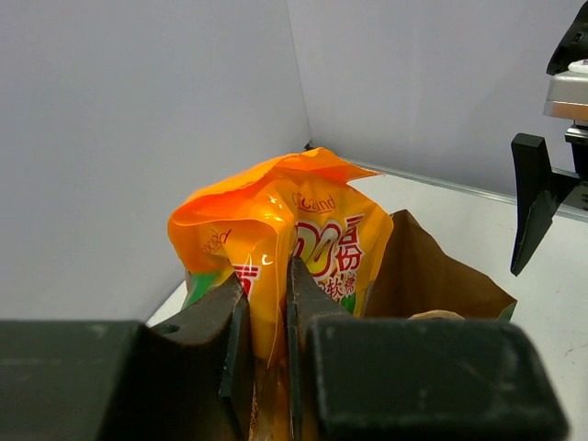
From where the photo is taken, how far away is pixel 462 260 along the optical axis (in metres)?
0.565

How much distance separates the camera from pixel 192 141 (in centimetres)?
58.1

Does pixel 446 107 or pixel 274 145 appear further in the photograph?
pixel 274 145

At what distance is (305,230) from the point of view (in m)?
0.143

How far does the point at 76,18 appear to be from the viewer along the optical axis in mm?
397

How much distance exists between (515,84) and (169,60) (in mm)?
510

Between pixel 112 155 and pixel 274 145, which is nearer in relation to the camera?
pixel 112 155

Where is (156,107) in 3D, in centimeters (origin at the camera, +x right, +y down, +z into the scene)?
(-18.5, -16.5, 51.0)

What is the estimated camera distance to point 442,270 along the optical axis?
11.35 inches

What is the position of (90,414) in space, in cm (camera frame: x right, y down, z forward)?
(-1.7, 1.6, 3.0)

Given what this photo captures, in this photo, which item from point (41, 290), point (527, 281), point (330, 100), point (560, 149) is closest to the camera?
point (41, 290)

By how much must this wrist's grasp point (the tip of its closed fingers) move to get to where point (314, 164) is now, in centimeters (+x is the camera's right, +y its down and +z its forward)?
(1.7, -4.1, -0.3)

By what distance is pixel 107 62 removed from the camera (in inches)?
17.19

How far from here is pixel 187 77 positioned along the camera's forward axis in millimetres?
537

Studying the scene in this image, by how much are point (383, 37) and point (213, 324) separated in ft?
2.106

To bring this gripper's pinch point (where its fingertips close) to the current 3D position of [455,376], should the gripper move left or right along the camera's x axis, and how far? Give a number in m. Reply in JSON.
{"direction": "right", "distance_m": 0.020}

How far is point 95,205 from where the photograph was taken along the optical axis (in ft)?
1.580

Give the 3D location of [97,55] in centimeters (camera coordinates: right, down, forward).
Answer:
(-22.6, -20.1, 42.6)

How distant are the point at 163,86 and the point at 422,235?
16.15 inches

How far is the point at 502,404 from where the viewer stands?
29 mm

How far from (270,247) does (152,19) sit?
481 mm

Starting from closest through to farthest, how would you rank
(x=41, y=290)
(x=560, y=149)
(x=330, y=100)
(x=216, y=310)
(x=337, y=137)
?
(x=216, y=310) < (x=41, y=290) < (x=560, y=149) < (x=330, y=100) < (x=337, y=137)

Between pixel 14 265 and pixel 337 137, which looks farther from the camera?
pixel 337 137

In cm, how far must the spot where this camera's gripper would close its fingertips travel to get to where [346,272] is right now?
3.5

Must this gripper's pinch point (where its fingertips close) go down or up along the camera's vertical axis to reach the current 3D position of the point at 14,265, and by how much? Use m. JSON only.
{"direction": "down", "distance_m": 0.033}

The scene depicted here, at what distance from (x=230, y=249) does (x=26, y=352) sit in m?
0.080

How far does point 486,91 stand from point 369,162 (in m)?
0.280
